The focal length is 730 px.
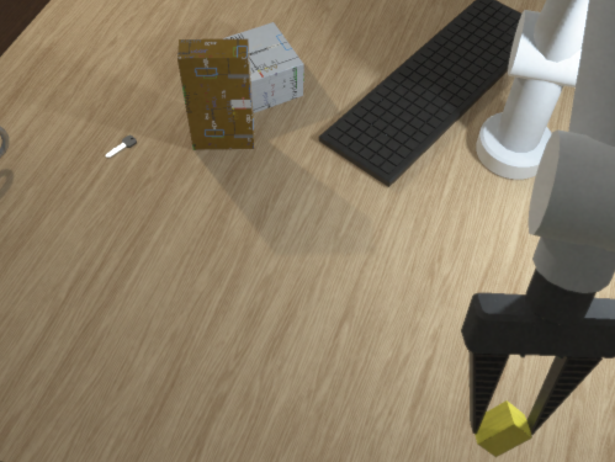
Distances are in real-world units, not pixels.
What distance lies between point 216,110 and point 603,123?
0.583 m

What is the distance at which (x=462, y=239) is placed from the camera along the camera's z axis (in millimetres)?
976

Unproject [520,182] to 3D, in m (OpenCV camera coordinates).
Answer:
(0.303, -0.068, 1.033)

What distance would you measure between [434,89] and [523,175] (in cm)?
19.6

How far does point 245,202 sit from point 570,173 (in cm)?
56.9

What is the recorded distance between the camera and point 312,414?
835 millimetres

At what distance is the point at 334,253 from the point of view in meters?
0.961

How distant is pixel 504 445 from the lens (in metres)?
0.695

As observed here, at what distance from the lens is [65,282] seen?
0.928 m

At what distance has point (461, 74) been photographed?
3.709ft

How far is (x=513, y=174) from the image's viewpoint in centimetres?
102.4

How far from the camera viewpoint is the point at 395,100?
1097mm

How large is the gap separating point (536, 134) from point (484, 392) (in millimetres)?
461

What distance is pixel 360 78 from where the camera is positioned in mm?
1146

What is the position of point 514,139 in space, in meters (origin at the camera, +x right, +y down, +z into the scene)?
(0.285, -0.125, 1.002)

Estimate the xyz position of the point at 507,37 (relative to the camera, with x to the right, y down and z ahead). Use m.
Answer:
(0.323, -0.312, 1.180)

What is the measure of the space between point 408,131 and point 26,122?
0.564 m

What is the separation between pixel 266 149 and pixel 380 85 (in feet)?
0.683
